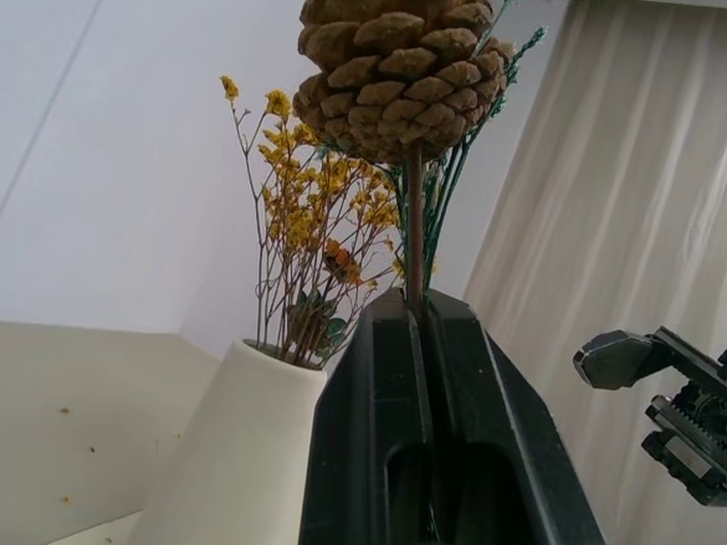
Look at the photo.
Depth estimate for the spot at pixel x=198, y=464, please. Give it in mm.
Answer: 258mm
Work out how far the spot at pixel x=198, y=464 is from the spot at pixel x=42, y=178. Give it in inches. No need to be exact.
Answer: 20in
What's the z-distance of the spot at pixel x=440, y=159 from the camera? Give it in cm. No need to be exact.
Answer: 10cm
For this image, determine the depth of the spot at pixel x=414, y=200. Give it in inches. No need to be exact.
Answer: 4in
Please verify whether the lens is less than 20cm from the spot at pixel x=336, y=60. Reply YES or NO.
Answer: YES
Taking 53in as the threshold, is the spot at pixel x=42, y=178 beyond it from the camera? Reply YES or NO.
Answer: NO
